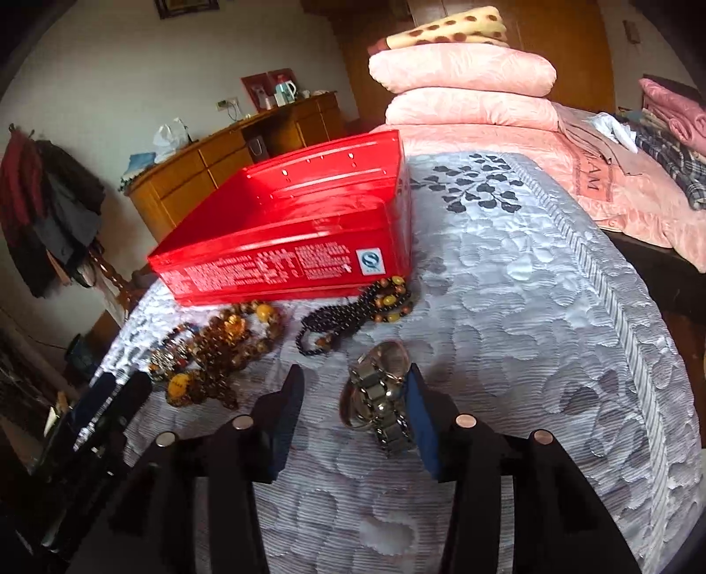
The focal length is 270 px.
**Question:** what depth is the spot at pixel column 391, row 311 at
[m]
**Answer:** Around 0.169 m

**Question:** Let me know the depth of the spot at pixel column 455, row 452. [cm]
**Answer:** Around 6.5 cm

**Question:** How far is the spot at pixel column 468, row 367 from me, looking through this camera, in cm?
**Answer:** Around 13.4 cm

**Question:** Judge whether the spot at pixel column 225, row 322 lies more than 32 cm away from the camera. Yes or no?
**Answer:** No

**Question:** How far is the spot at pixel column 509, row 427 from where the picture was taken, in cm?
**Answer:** Around 10.4 cm

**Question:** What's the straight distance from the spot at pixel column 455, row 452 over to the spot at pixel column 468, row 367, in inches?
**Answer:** Around 3.1 in

